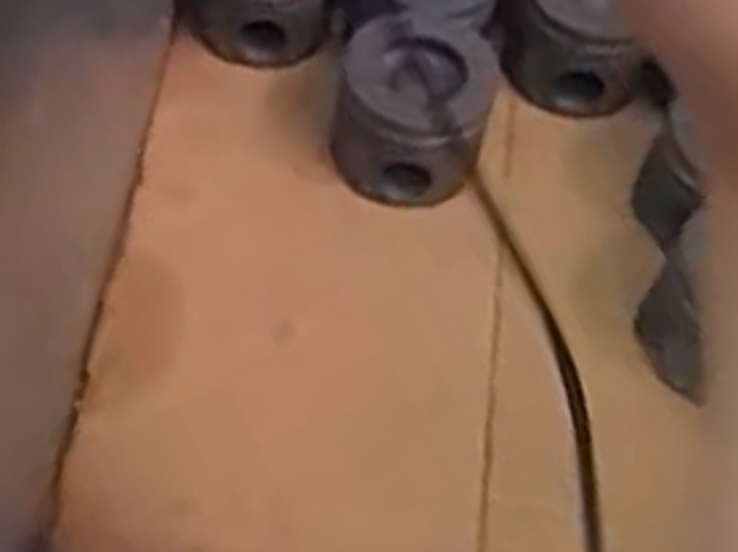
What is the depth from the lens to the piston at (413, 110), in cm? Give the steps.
Opposite edges: (410, 14), (410, 208)
Physical size across the view ≈ 11.3 cm
Size in the image = 208 − 14 = 194 px
Focal length ≈ 1520 px
Distance from the camera = focal length × physical size / size in the image = 1520 × 11.3 / 194 = 88.5 cm
